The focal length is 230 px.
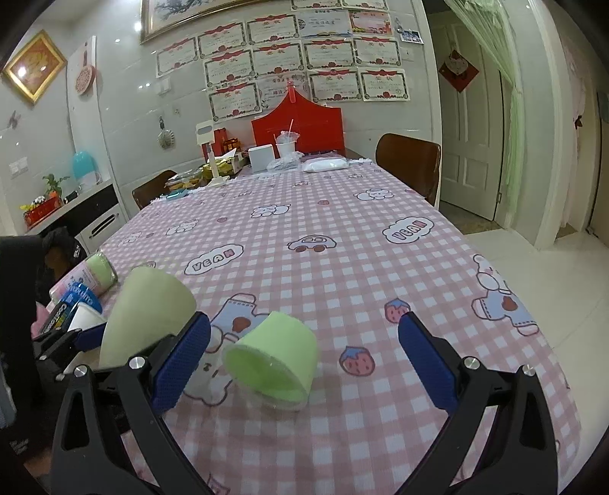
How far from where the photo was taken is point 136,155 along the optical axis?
1142mm

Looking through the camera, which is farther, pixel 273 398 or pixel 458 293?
pixel 458 293

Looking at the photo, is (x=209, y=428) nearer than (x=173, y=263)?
Yes

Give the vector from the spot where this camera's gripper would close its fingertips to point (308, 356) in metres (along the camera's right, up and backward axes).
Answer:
(0.002, -0.032, -0.010)

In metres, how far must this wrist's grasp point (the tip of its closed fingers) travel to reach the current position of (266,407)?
0.089

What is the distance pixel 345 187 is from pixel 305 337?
442 mm

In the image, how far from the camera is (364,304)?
0.225 metres

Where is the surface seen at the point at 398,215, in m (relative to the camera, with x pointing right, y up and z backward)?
(0.162, 0.057, -0.375)

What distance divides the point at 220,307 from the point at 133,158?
4.911 feet

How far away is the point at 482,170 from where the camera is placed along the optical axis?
1570 mm

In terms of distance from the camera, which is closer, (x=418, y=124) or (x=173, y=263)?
(x=173, y=263)

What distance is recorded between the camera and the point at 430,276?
0.787ft

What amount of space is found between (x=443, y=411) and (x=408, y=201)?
15.01 inches

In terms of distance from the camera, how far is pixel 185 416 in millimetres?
137

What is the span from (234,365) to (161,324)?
0.215 feet

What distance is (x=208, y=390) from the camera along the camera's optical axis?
6.34 inches

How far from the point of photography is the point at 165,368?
70 mm

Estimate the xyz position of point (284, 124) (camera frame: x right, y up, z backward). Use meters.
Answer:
(-0.083, 0.559, -0.953)

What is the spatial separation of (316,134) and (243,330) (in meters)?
0.983

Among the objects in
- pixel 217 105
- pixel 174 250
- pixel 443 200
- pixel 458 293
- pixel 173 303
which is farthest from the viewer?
pixel 443 200

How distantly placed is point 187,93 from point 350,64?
91.5 cm

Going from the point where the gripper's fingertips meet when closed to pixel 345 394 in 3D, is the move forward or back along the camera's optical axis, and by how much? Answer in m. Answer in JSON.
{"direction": "forward", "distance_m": 0.020}

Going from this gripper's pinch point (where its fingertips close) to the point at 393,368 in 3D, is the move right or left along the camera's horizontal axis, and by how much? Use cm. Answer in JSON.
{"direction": "right", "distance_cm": 7.1}

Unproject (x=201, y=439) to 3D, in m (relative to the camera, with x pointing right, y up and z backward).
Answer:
(-0.076, -0.143, -0.121)

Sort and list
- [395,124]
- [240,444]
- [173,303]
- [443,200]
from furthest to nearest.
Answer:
[443,200]
[395,124]
[173,303]
[240,444]

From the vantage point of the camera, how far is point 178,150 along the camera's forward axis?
1162 mm

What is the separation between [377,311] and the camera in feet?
0.702
